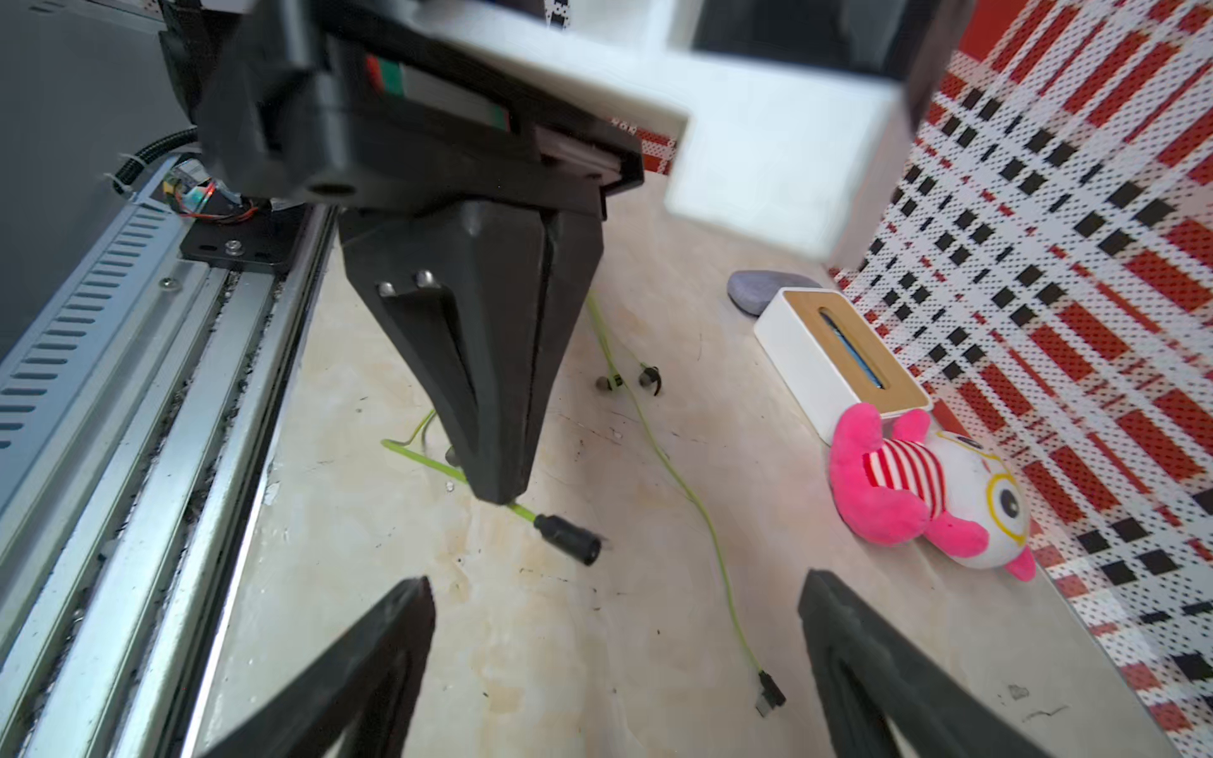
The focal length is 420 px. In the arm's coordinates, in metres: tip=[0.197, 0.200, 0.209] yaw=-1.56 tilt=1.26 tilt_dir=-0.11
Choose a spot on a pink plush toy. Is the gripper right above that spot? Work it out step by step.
Pink plush toy: pixel (920, 482)
Spot straight below the gripper: (477, 730)
Gap right in the picture ≈ 0.330 m
Gap up in the picture ≈ 0.167 m
Picture right, in the arm's axes = (cos(yaw), sin(yaw)) = (cos(-1.56), sin(-1.56)) = (0.011, -1.000)
Picture up, in the arm's axes = (-sin(yaw), cos(yaw)) = (1.000, 0.011)
Move = gap right · picture right + gap up · picture up = 0.330 · (0.011, -1.000) + 0.167 · (1.000, 0.011) = (0.171, -0.328) m
Goal = tip + move = (0.197, 0.200) + (0.171, -0.328) = (0.368, -0.128) m
Distance to move = √(0.171² + (-0.328)²) = 0.370 m
Lined up (within 0.02 m)? 0.370 ≥ 0.02, so no
